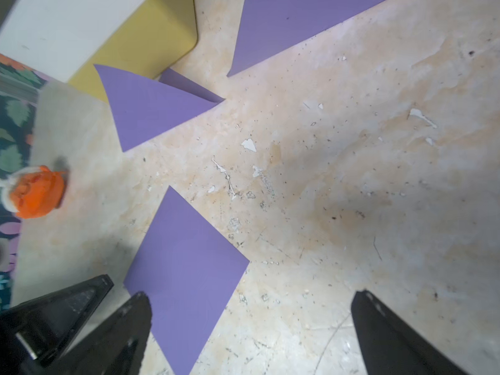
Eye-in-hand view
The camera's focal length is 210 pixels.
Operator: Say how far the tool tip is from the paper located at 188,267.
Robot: About 161 mm.
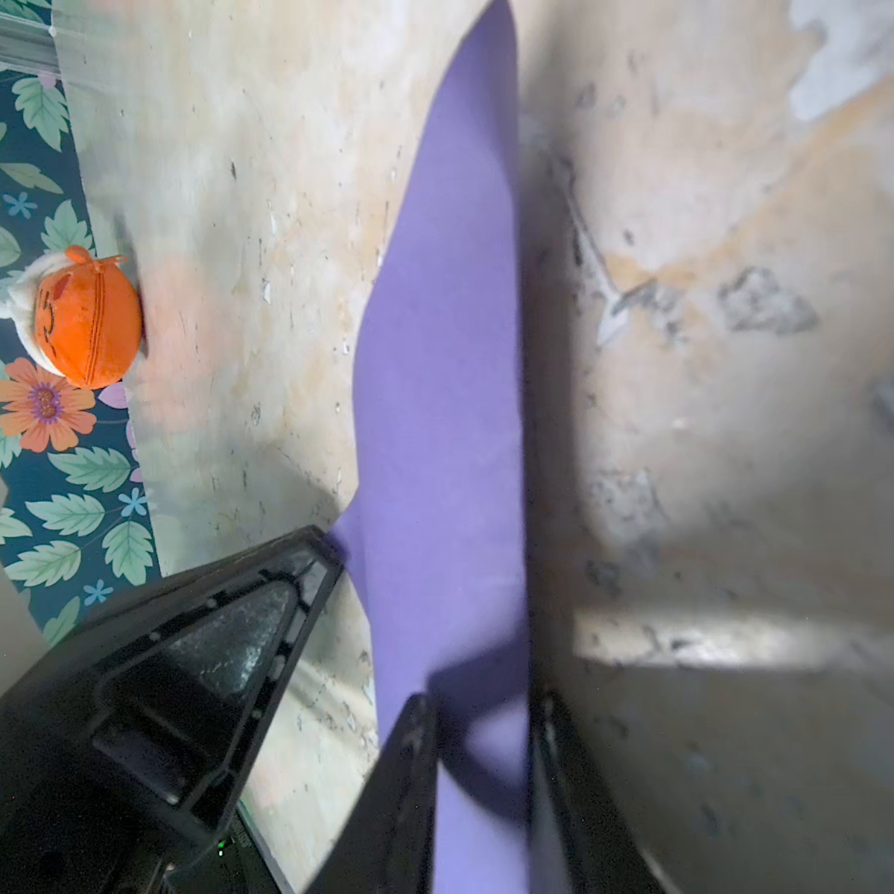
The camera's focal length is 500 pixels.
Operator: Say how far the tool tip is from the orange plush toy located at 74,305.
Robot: About 388 mm.
